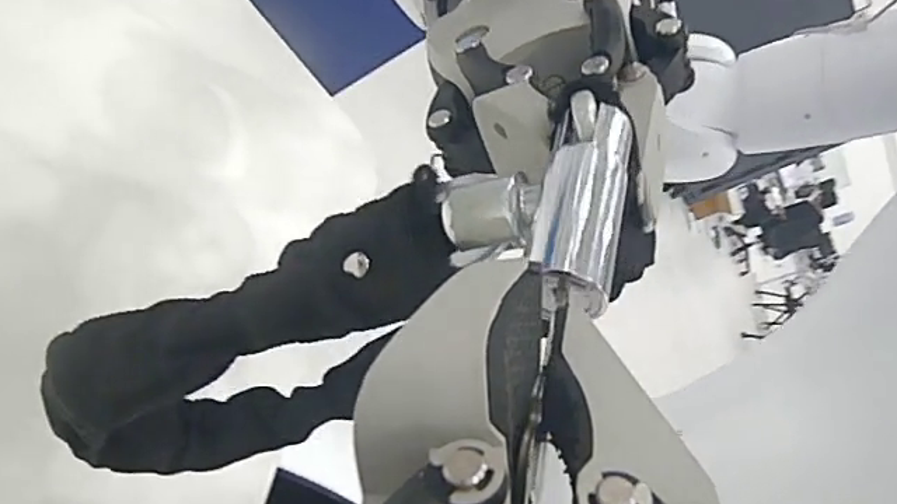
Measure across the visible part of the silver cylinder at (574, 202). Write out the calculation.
Actual size ≈ 1.8 cm
Edges: (540, 196), (622, 211)
Apparent size = √((622 - 540)² + (211 - 196)²) = 83 px
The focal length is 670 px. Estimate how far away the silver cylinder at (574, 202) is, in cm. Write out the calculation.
Depth = focal length · actual size / apparent size = 670 · 1.8 / 83 = 14.5 cm
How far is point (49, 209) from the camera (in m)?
0.34
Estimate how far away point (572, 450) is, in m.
0.11
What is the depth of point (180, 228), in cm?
40.5
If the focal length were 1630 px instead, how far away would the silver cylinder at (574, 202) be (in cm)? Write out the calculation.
Depth = focal length · actual size / apparent size = 1630 · 1.8 / 83 = 35.3 cm
